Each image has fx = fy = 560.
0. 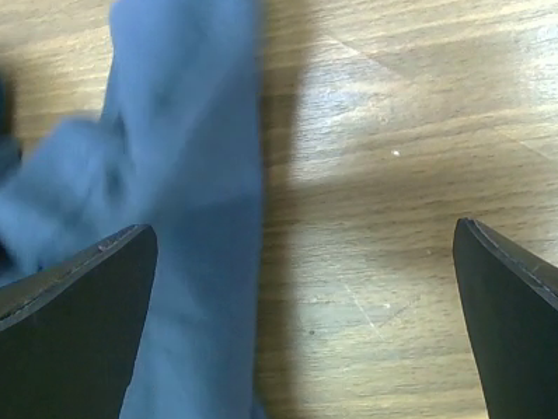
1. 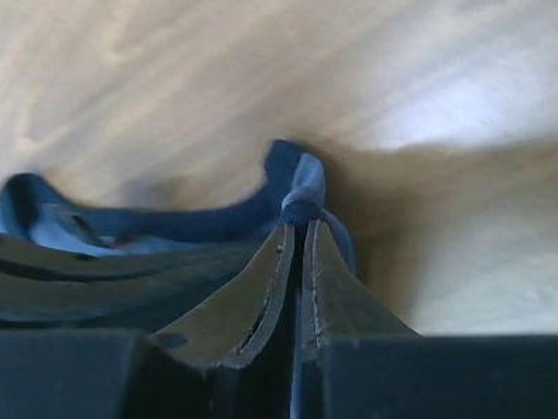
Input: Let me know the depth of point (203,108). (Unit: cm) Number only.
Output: 23.9
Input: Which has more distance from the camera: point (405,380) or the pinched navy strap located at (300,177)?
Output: pinched navy strap located at (300,177)
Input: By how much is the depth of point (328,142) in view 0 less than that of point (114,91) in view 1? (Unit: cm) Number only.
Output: 9.2
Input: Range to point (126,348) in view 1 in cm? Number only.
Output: 3.5
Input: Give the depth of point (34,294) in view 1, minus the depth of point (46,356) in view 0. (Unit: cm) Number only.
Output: 7.6
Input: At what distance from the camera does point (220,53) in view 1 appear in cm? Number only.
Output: 22.4
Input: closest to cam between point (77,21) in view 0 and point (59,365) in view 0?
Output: point (59,365) in view 0
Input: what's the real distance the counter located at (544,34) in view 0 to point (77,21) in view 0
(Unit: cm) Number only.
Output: 16.2
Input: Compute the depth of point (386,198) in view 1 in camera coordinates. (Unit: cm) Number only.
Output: 19.3
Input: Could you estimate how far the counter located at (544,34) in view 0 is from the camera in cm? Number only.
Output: 15.5
